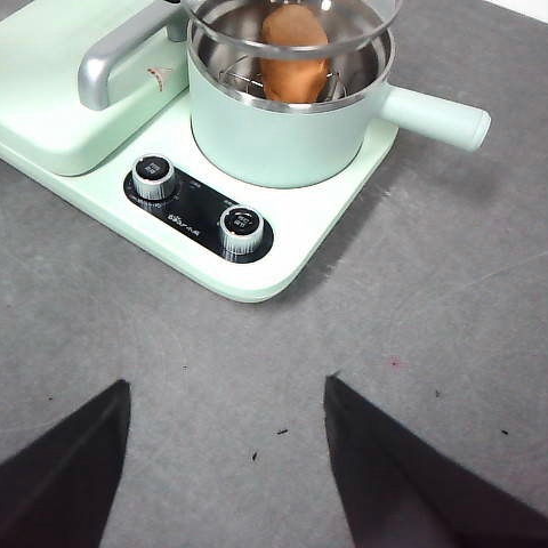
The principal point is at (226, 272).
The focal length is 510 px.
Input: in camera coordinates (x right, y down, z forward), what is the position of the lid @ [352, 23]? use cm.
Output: (10.1, -19.9, 41.4)
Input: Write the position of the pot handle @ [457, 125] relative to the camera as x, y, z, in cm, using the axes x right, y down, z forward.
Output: (17.0, -10.9, 38.2)
